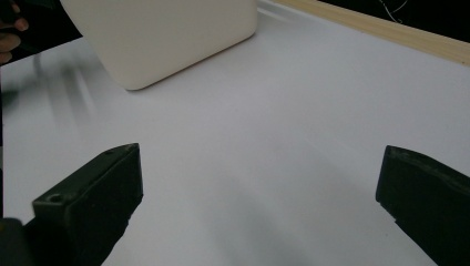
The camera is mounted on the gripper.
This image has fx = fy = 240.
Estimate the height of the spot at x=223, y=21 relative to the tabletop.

4.8 centimeters.

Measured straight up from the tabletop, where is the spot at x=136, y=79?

2.1 centimeters.

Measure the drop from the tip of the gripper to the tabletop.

10.3 centimeters.

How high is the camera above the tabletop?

19.2 centimeters.

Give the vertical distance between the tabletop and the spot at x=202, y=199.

0.0 centimeters.

